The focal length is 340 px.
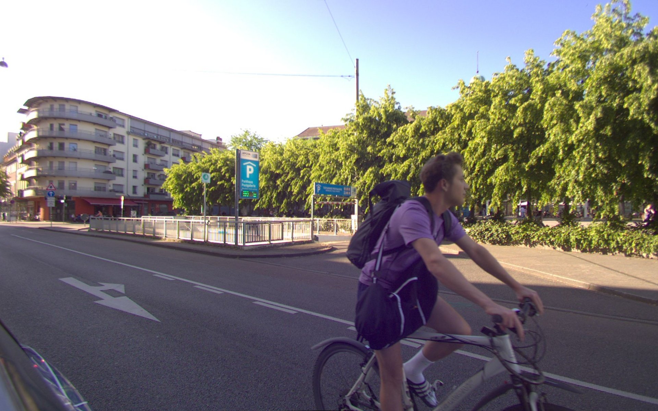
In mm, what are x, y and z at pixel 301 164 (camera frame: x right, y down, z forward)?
(-1794, -3045, 26735)

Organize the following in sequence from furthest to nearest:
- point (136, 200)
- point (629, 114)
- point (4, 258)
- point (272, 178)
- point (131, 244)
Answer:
point (136, 200) → point (272, 178) → point (131, 244) → point (4, 258) → point (629, 114)

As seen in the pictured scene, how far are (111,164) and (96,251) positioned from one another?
51.7 metres

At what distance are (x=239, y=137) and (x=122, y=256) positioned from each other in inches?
1854

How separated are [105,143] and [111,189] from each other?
7556 millimetres

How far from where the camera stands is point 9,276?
8.06 metres

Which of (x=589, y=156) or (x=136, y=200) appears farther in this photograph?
(x=136, y=200)

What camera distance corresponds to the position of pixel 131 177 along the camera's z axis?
202 ft

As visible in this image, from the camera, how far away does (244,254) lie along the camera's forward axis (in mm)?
12379

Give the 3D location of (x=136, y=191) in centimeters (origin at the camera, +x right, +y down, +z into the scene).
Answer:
(-3438, -237, 6284)

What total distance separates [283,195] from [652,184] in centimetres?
2242

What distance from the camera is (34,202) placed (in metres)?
55.7

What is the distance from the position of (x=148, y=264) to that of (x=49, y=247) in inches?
334

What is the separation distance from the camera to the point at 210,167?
3440 centimetres

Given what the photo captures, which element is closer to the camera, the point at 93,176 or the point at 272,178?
the point at 272,178

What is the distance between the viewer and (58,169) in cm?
5176

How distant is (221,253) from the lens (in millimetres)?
12736

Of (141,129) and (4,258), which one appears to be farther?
(141,129)

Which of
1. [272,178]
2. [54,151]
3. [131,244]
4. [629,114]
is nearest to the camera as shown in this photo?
[629,114]

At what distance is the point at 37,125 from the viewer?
54051 millimetres

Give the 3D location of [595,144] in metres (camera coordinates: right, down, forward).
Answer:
(8.15, -1.74, 10.26)

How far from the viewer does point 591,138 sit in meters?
10.3

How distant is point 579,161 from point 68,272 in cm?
1501
